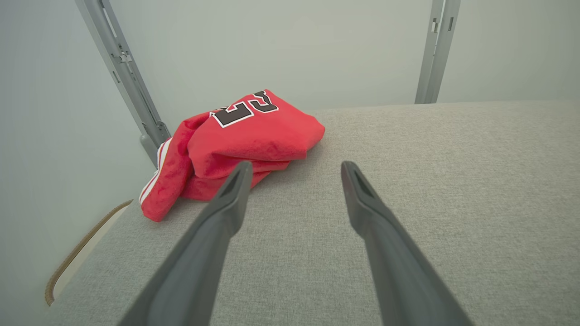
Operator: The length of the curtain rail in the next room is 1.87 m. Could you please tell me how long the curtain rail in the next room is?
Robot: The curtain rail in the next room is 1.87 m long.
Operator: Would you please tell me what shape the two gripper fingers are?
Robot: Long and narrow, tapering towards the tips
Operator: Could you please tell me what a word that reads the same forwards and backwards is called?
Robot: A palindrome
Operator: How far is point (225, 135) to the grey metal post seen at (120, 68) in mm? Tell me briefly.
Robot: The estimated distance from the grey metal post seen at (120, 68) to point (225, 135) is 701 mm.
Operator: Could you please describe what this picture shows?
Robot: A red garment with white stripes and black-and-white markings lies bunched up on a grey, fabric-like surface, with two gripper fingers in front and pale walls with metal posts behind.
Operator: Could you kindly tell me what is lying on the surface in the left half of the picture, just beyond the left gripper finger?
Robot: A red garment
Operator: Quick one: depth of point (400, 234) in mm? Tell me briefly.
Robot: The distance between the lens and point (400, 234) is 69 mm.
